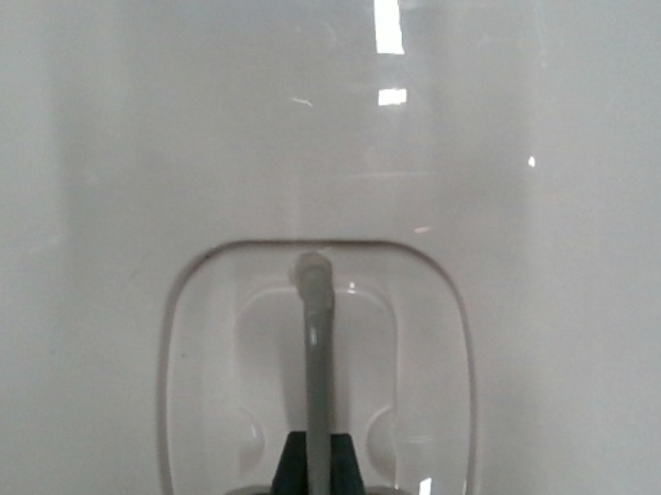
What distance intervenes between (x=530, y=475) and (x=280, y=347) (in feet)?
0.284

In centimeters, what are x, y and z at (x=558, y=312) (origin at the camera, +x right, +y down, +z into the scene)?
(6.7, 1.9, 16.0)

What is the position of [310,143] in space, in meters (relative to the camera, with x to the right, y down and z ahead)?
(-0.005, -0.029, 0.159)

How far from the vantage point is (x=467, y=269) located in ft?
0.534

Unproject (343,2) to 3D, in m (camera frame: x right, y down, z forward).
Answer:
(0.004, -0.067, 0.155)

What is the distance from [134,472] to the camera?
0.565 feet

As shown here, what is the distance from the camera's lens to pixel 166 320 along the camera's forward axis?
16.8 cm

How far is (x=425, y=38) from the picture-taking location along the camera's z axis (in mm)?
154

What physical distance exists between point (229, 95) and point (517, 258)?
0.310ft

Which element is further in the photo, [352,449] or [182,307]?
[182,307]

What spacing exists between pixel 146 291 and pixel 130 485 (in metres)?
0.062

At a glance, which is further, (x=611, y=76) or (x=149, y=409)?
(x=149, y=409)

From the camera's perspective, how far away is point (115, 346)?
0.170 metres

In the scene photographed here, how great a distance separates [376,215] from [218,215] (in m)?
0.045

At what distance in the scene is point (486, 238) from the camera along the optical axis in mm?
161

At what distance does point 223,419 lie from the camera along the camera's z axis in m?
0.168

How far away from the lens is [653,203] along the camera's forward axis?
0.150 m

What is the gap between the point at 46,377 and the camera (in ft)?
0.560

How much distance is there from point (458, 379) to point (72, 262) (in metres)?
0.120

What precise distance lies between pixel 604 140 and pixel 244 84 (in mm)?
101
